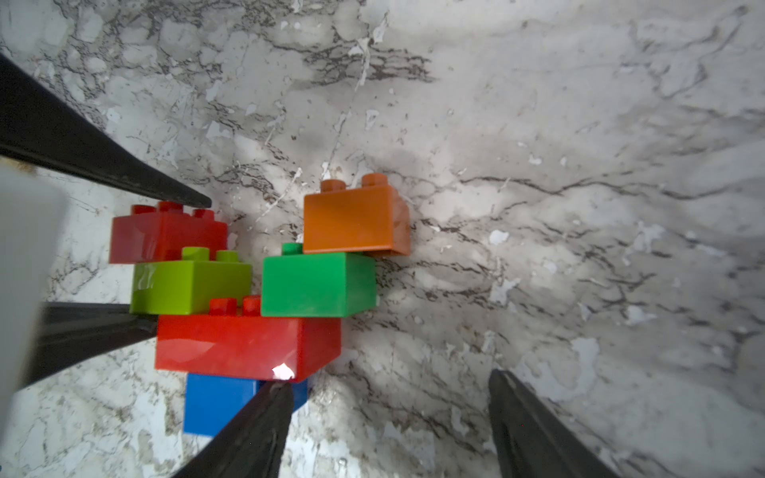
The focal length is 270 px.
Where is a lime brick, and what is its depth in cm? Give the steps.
Location: (176, 287)
Edge pixels: (191, 247), (191, 314)
Apparent size = 314 - 247 = 67 px
Physical size ≈ 2.5 cm
Distance from the camera = focal length · physical size / apparent size = 270 · 2.5 / 67 = 10.1 cm
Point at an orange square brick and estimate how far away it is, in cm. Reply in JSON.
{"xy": [357, 220], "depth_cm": 8.8}
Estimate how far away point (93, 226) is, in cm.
16.7
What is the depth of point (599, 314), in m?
0.09
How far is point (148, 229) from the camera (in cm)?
11.0
